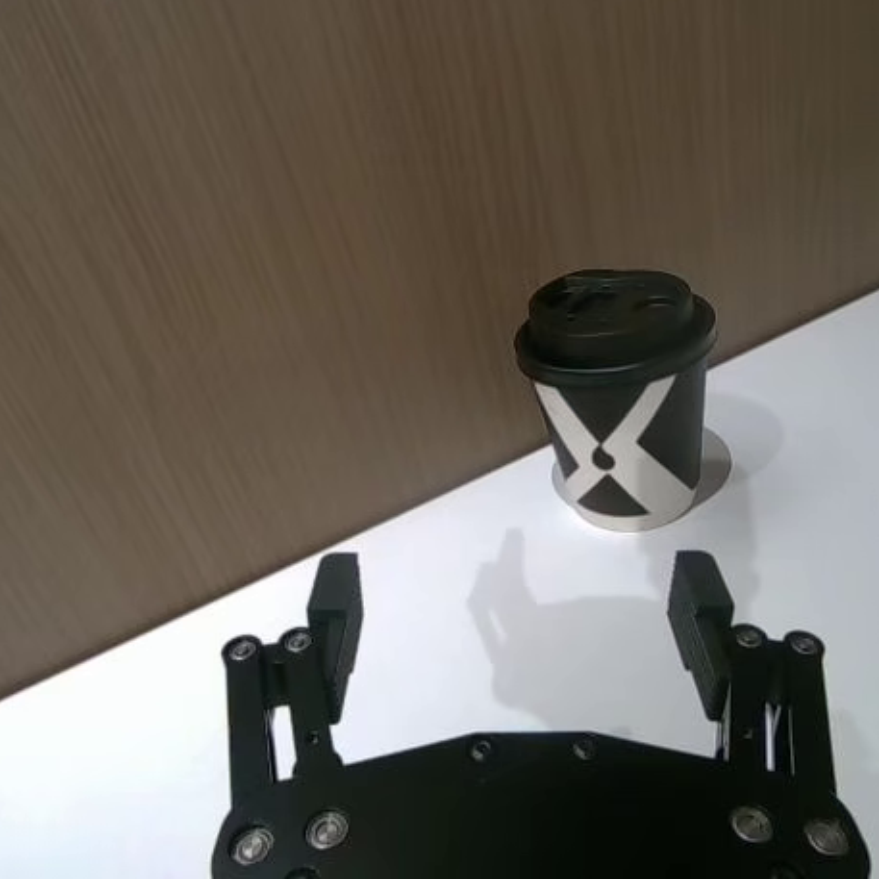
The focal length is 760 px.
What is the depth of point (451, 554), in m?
0.38
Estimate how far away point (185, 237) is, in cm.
31.8
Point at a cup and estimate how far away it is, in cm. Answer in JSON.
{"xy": [612, 341], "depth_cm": 30.3}
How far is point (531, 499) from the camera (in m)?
0.40
